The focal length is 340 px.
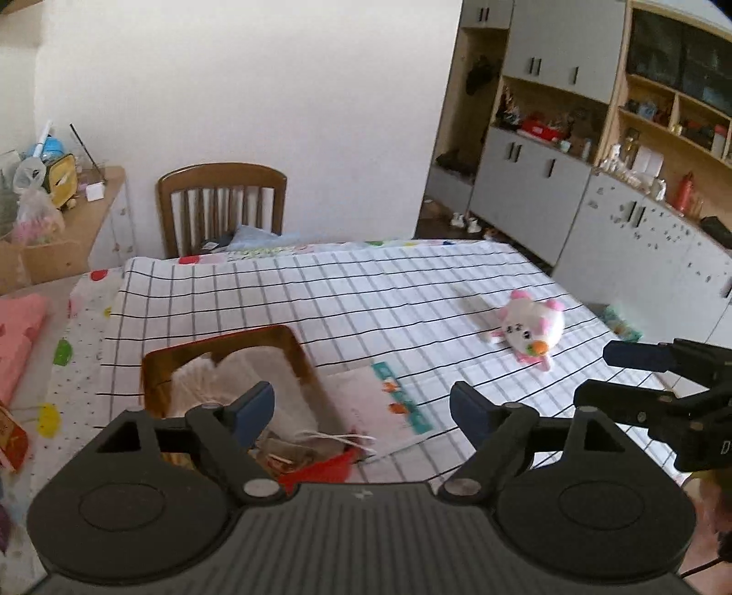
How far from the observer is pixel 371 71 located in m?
1.10

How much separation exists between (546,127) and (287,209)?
6.901 feet

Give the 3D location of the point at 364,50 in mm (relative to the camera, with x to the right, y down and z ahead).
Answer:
(6, -965, 1034)

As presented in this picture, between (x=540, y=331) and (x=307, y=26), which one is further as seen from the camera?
(x=307, y=26)

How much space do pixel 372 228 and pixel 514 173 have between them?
1.54 metres

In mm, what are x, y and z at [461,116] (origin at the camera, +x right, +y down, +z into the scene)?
(982, -1874, 2932)

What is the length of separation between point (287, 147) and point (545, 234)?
1.95m

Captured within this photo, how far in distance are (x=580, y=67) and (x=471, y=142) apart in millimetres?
1422

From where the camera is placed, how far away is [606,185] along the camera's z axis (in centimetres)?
170.4

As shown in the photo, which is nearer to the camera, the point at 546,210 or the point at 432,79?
the point at 432,79

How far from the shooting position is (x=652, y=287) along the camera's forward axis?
5.062ft

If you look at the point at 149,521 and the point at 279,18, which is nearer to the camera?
the point at 149,521

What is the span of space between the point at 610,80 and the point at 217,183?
2.38 meters

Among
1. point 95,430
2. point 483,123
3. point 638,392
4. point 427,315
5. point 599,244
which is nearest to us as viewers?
point 638,392

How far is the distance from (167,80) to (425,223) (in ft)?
7.82

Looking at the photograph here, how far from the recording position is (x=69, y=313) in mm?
408

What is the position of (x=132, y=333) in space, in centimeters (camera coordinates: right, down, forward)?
(-32.7, 4.0, 40.7)

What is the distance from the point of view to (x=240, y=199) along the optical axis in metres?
1.13

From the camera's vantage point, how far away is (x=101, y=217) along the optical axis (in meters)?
0.65

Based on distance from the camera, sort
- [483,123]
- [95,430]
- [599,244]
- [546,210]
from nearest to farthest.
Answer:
[95,430] → [599,244] → [546,210] → [483,123]

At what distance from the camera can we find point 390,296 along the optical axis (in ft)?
1.93

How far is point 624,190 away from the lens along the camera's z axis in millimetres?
1595

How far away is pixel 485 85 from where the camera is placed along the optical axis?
259.6cm
